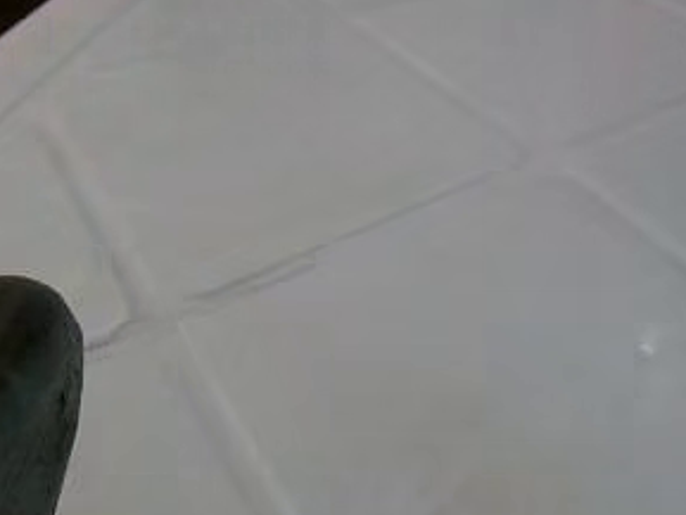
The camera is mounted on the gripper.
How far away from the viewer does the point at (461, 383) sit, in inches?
Around 7.0 in.
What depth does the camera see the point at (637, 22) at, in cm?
Around 32.3 cm.
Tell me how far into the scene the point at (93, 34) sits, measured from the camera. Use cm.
Around 30.1 cm.
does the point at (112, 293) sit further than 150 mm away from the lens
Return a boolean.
True
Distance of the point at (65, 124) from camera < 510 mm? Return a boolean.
True
